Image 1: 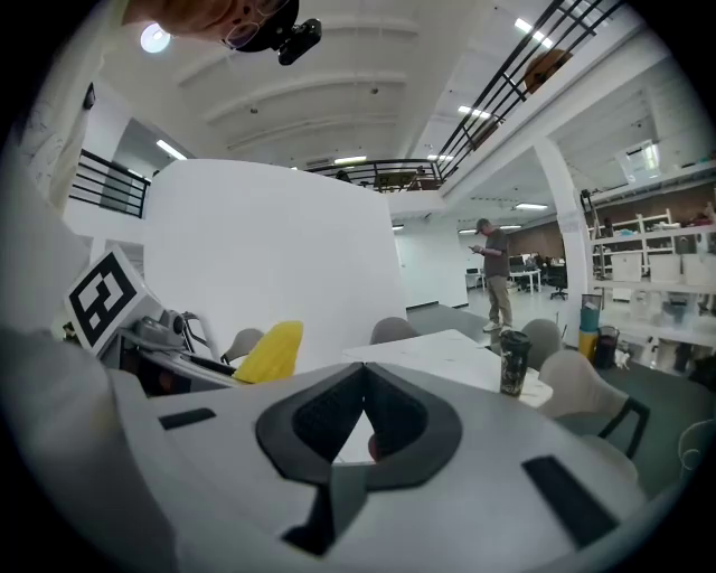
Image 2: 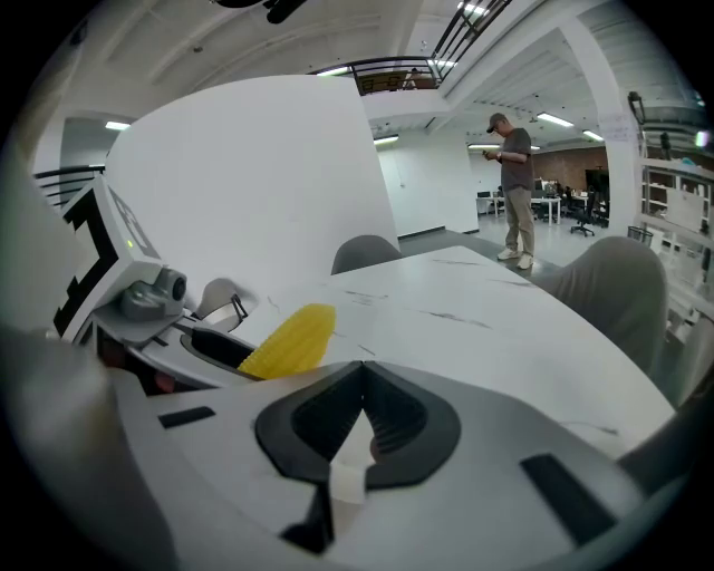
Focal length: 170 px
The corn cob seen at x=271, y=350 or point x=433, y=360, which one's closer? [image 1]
the corn cob seen at x=271, y=350
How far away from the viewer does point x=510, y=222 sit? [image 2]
about 148 centimeters
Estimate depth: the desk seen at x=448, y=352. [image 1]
about 71 centimeters
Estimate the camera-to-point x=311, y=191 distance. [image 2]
about 119 centimeters
